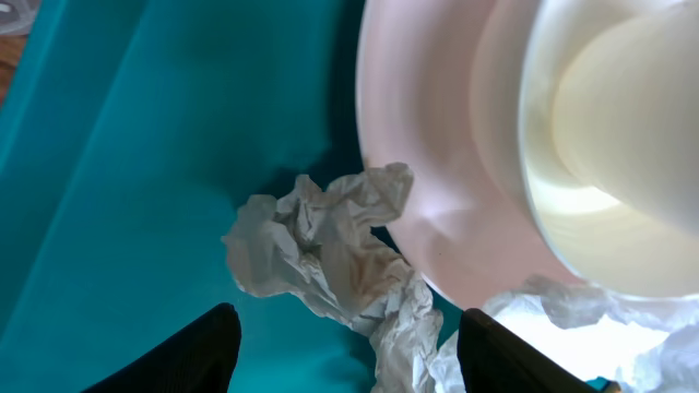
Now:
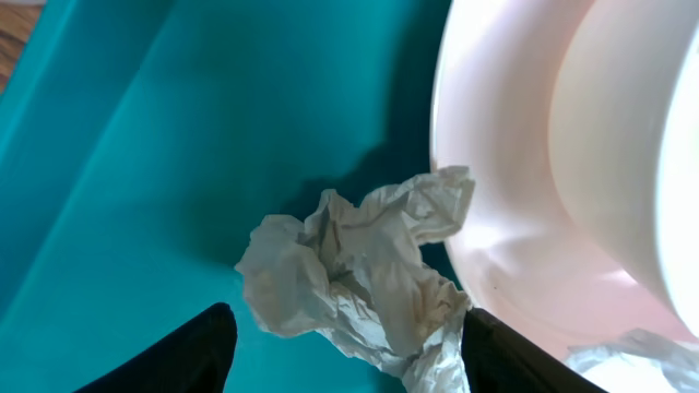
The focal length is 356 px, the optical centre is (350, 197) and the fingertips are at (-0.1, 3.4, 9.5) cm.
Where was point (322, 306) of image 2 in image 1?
[296, 273]
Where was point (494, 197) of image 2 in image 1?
[432, 178]
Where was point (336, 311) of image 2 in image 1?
[309, 278]
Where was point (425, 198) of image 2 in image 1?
[375, 188]
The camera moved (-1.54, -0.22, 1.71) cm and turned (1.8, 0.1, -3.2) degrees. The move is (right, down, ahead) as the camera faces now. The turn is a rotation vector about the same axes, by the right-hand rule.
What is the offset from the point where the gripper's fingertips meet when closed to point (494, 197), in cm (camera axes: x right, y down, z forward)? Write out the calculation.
Same point in image 1: (432, 178)
Lens distortion: small
With the camera's turn undone = (432, 178) rotated by (-1.8, -0.1, 3.2) degrees = (432, 194)
Parallax in x = 432 − 494 = -62 px
Pixels from centre = 432 − 350 = 82 px
Depth = (focal length × move right − pixels from centre × move ahead) / parallax = (356 × (-1.54) − 82 × 1.71) / (-62) = (-548.24 − 140.22) / (-62) = -688.46 / (-62) = 11.1 cm
Right of the camera = (x − centre x) × depth / focal length = (494 − 350) × 11.1 / 356 = 4.5 cm
Down from the camera = (y − centre y) × depth / focal length = (197 − 197) × 11.1 / 356 = 0.0 cm
From the fingertips = (right, down, depth) − fingertips = (4.5, 0.0, 11.1) − (-0.1, 3.4, 9.5) = (4.6, -3.4, 1.6) cm
If I closed now, would that point be between the fingertips? no
